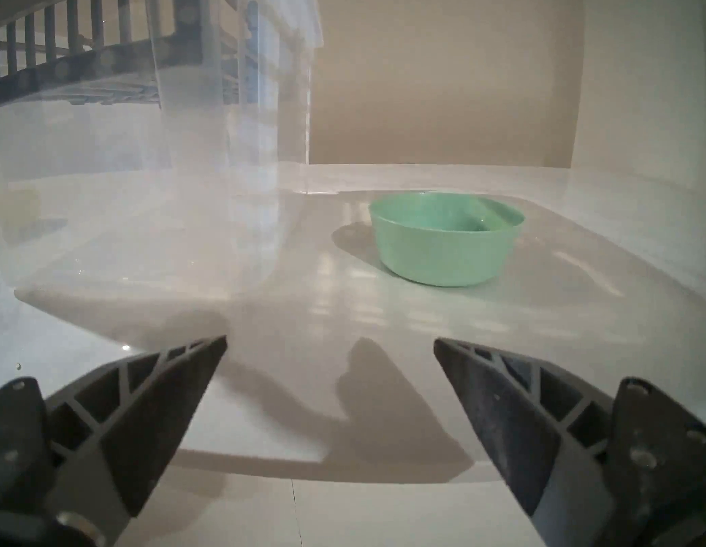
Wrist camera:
delta depth the surface at 107,313 vs the surface at 415,498? A rough figure will do. Say it as you would aloud.
three inches
What's the camera depth reading for the green bowl at 445,241? A rough figure will do. Say it as you would aloud.
eight inches
Is the surface at 605,29 in excess of 70 inches from the lens?
no
What's the distance between the green bowl at 445,241 and the surface at 576,227? A rough figure will do. Say it as you would aloud.
eleven inches
What's the camera depth reading for the surface at 263,157? A rough figure will do. Say it as you would aloud.
eight inches
